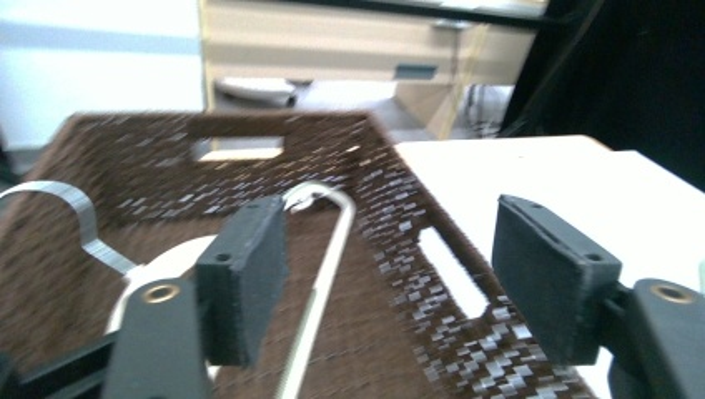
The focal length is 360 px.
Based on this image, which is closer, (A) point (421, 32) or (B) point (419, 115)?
(A) point (421, 32)

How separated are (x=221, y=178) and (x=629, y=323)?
1.139ft

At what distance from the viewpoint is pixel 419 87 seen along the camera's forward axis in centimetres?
201.6

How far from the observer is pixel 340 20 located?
137.1cm

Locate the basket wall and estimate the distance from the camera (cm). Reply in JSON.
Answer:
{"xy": [152, 140], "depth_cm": 31.1}

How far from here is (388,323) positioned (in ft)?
1.025

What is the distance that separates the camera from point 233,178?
14.23 inches

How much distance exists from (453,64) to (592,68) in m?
0.552

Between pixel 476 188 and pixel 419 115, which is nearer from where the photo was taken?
pixel 476 188

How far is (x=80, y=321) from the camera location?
270 millimetres

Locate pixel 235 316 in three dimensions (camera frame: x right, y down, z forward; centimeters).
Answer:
(-2.3, 2.3, 7.1)

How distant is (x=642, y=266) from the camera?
1.429 ft

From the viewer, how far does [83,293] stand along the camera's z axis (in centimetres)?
28.5

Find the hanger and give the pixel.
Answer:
(328, 265)

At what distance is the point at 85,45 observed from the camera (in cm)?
110.4

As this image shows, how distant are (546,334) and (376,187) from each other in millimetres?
280

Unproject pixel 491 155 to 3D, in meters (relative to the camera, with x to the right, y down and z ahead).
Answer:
(0.244, -0.078, 0.636)

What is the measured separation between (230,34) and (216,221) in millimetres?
1132

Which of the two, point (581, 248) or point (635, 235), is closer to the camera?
point (581, 248)
